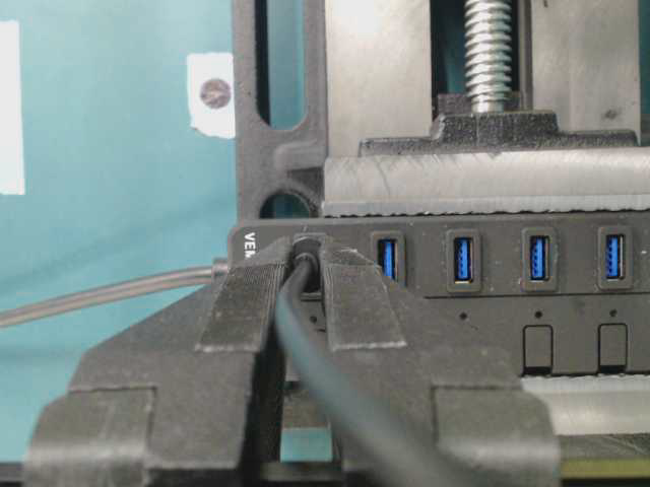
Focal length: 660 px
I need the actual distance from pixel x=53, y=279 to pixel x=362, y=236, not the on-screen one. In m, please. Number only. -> 0.125
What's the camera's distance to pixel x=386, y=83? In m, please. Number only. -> 0.206
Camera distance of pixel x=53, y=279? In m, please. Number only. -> 0.241
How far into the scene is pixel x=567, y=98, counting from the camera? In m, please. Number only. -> 0.205
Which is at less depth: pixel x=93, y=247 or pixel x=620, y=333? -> pixel x=620, y=333
